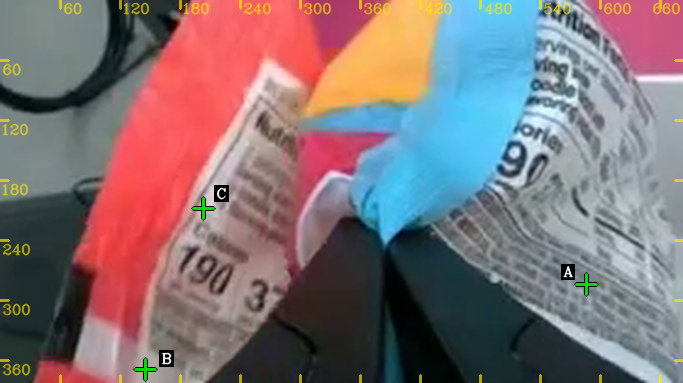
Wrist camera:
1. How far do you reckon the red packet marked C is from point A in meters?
0.056
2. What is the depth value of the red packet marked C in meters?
0.121
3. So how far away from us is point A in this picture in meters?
0.113
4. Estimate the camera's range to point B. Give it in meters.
0.119
